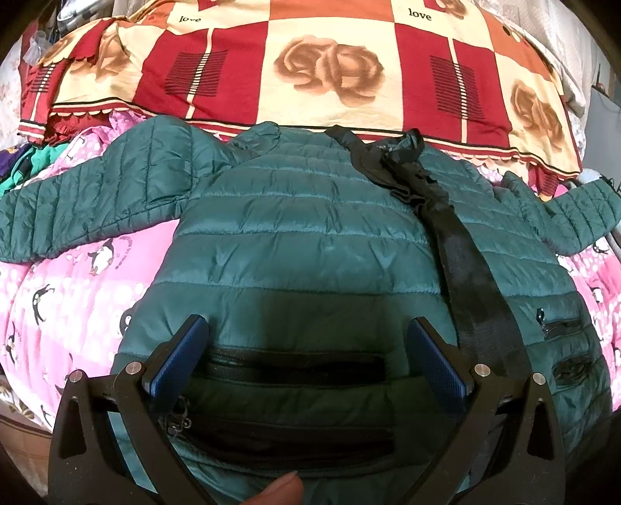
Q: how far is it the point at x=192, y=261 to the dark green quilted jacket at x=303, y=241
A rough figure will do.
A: 0.08 m.
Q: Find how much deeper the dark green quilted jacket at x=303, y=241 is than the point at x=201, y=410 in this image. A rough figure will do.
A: 0.07 m.
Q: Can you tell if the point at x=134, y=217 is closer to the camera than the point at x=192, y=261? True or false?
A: False.
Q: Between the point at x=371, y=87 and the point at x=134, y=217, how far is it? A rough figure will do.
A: 0.43 m.
